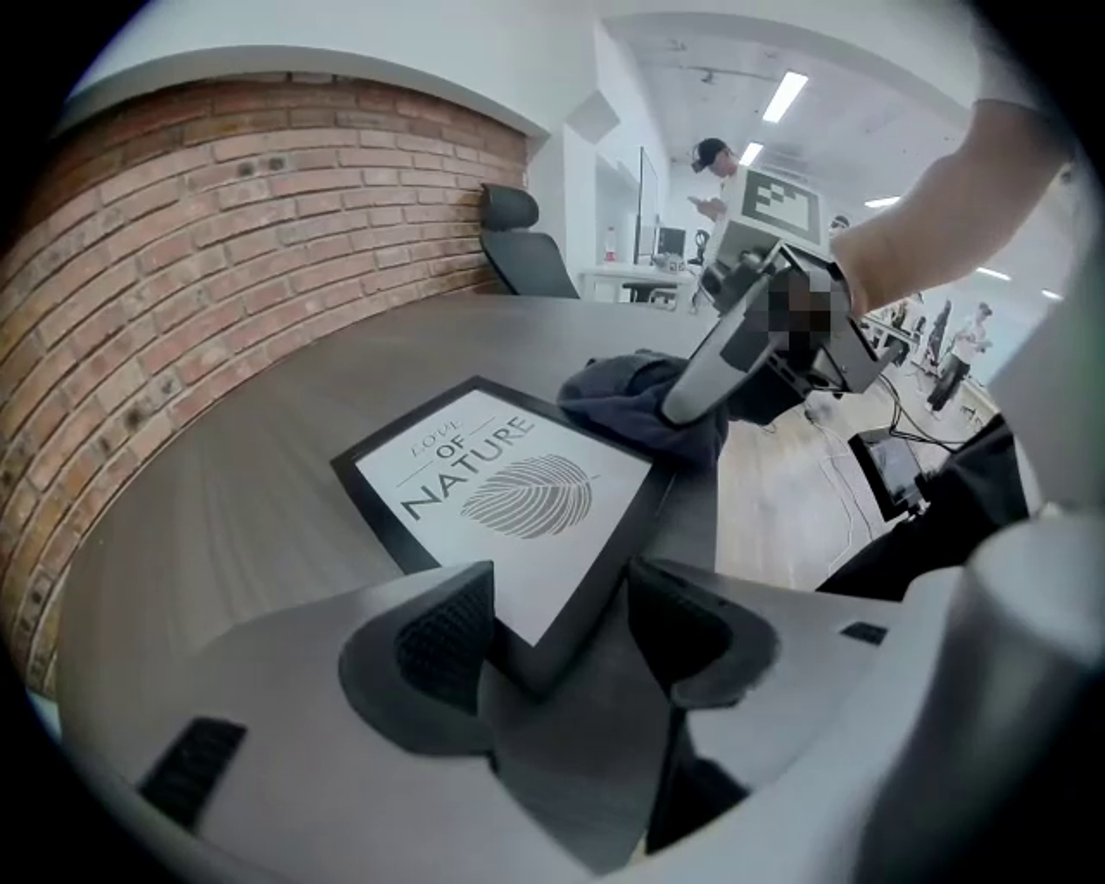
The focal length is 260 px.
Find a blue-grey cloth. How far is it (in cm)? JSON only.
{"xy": [618, 394], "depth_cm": 16.9}
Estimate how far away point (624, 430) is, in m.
0.17
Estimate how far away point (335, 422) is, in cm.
22.0
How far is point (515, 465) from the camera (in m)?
0.17
